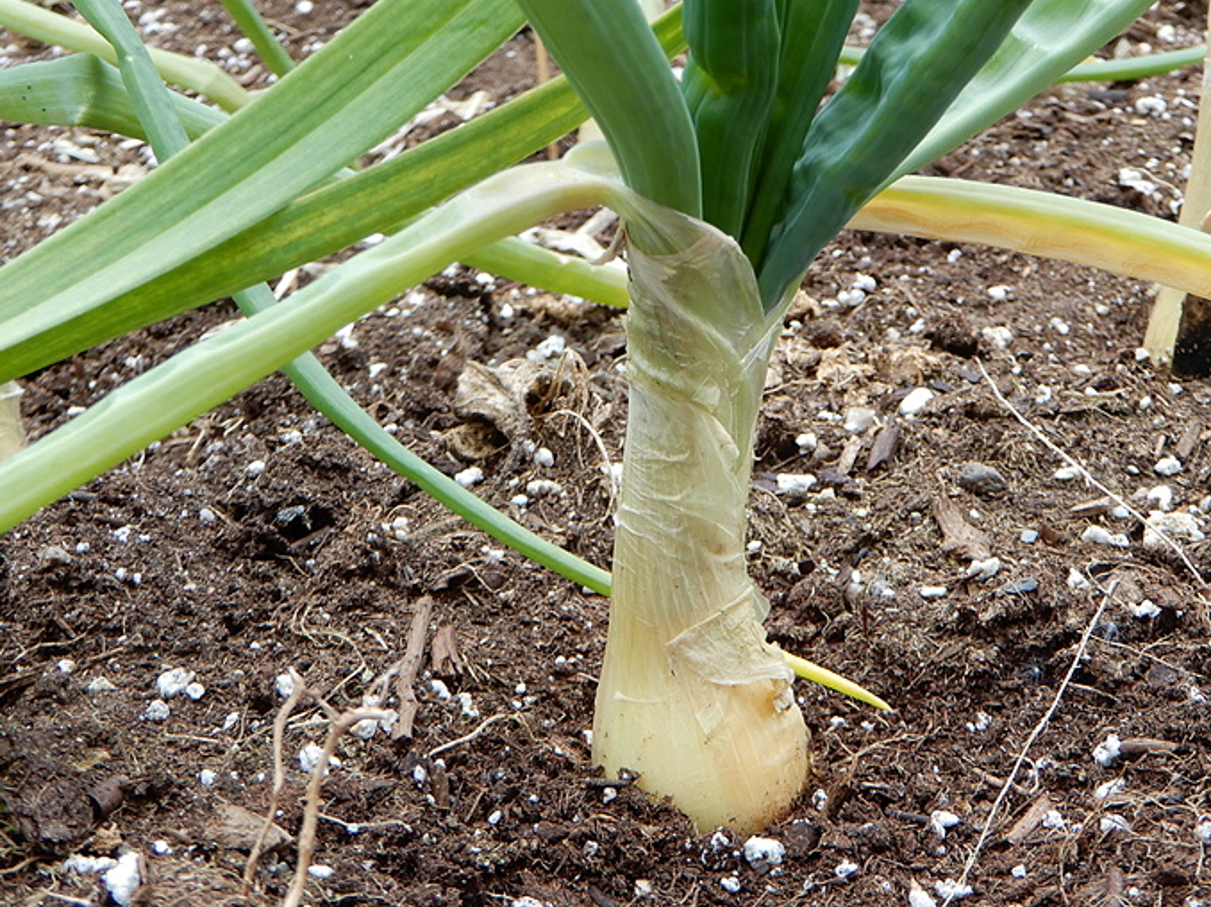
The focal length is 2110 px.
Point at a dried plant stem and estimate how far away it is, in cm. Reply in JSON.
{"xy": [275, 773], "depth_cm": 45.2}
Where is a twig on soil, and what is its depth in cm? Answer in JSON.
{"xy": [1088, 474], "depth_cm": 65.2}
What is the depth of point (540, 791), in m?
0.529
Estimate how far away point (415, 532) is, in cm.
63.2
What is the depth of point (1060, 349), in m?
0.721
